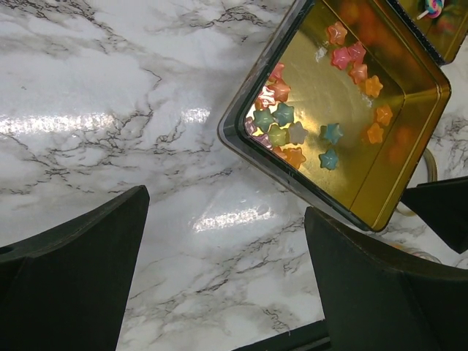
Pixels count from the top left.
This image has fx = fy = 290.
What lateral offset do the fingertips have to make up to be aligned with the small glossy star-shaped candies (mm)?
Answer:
48 to the right
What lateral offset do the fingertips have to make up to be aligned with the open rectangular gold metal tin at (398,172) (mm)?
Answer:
167 to the right
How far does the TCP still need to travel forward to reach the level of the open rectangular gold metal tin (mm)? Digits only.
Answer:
103
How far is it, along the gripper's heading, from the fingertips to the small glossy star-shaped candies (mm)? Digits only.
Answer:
124
